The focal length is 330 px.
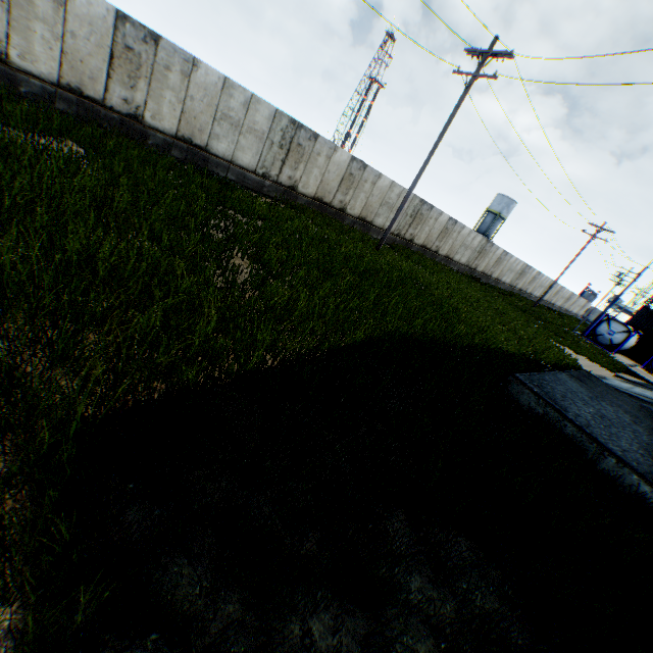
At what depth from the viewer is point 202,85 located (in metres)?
12.8

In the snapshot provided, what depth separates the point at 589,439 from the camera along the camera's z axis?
21.9ft

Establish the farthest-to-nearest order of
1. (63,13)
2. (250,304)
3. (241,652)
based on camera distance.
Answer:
(63,13), (250,304), (241,652)

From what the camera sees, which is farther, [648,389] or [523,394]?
[648,389]

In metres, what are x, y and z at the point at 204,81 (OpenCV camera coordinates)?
(-4.74, -9.55, 12.70)

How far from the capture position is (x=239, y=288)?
600 centimetres

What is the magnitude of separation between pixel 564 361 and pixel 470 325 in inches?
249

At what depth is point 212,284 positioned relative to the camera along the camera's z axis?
211 inches

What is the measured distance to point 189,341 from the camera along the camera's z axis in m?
3.55

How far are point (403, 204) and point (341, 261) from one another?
676 cm

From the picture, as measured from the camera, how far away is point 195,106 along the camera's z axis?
13031 mm

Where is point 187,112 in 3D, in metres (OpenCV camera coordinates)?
(-5.55, -8.52, 13.02)

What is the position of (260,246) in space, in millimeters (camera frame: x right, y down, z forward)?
(-1765, -2148, 8758)

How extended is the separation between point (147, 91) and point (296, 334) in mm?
12672

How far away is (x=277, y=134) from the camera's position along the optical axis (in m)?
15.2

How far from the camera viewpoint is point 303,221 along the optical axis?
14.3 m

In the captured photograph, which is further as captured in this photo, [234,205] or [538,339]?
[538,339]

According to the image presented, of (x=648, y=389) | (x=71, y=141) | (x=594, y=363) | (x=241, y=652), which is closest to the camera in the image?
(x=241, y=652)

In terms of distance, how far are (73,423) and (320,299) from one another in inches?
198

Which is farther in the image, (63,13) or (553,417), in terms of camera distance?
(63,13)

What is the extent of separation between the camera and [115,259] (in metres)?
4.43

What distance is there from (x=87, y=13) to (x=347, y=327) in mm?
13179

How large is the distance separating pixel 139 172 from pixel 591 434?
12.7m
